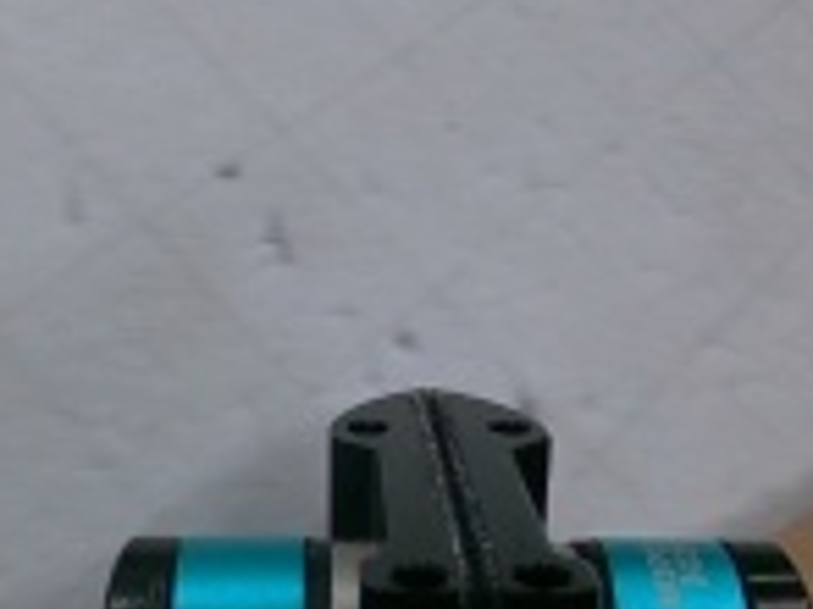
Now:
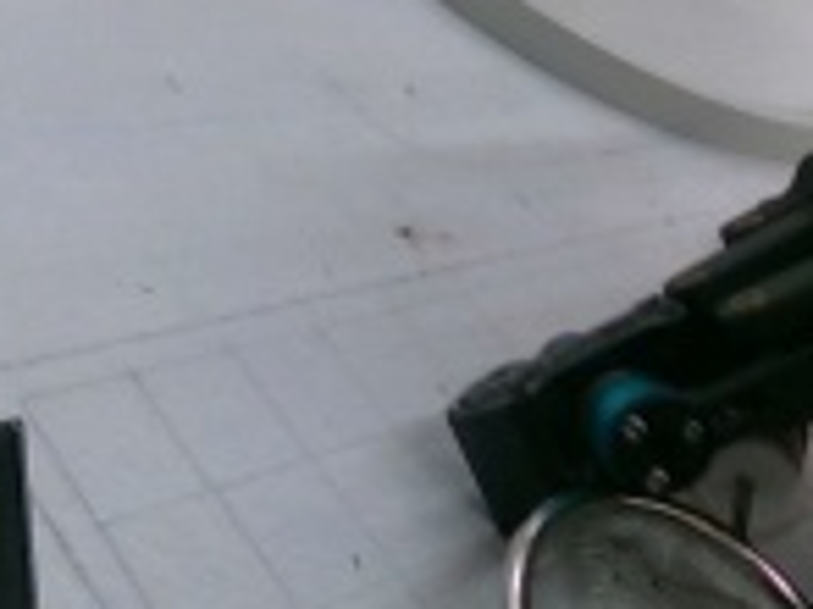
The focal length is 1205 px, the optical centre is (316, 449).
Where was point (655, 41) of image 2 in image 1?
out of view
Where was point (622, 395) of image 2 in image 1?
moved
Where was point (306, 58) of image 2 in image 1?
out of view
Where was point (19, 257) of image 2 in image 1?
out of view
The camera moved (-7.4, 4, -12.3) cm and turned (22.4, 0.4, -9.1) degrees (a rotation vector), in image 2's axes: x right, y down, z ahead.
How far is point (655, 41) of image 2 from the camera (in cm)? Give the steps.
Same point in image 1: out of view, so can't triangulate
Depth by eye ≈ 33.9 cm
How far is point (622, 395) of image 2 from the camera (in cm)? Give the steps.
Same point in image 1: it moved, so can't triangulate
Depth by eye ≈ 17.9 cm
